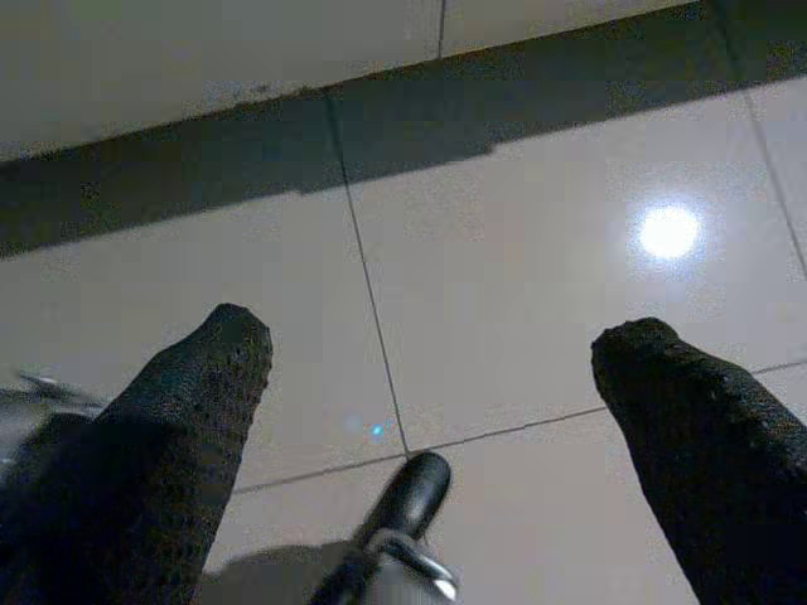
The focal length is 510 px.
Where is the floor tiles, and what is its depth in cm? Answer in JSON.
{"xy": [666, 232], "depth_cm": 67.9}
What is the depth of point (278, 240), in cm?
68.8
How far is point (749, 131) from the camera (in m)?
0.703
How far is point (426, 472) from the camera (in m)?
0.615
